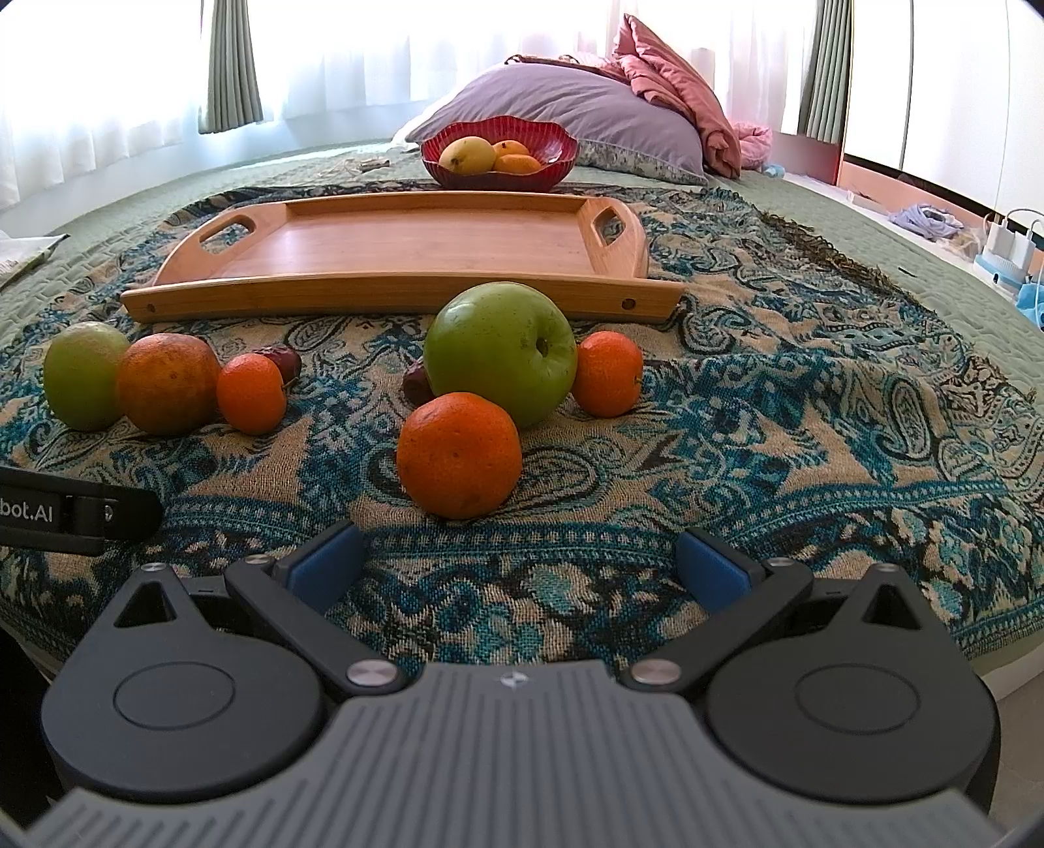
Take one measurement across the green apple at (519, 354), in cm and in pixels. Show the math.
True size ≈ 5.6 cm
Opposite edges: (432, 321), (575, 376)
Size in the image = √((575 - 432)² + (376 - 321)²) = 153 px
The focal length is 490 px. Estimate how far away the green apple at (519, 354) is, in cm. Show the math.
Distance from the camera = focal length × true size / size in the image = 490 × 5.6 / 153 = 17.9 cm
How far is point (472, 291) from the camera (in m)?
0.177
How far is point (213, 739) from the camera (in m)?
0.038
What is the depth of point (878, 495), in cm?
15.3
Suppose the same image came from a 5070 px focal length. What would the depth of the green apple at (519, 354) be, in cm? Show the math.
Distance from the camera = focal length × true size / size in the image = 5070 × 5.6 / 153 = 185.6 cm
